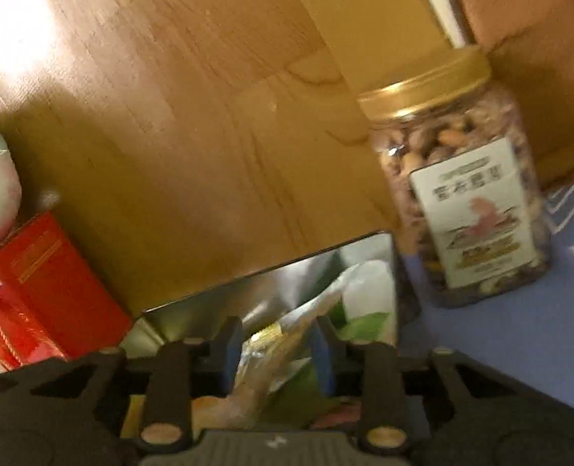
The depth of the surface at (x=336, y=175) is thirty-one centimetres.
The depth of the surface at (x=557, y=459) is four centimetres.
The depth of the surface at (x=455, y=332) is twenty-one centimetres.
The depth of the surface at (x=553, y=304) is eighteen centimetres.
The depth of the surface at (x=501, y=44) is twenty-two centimetres.
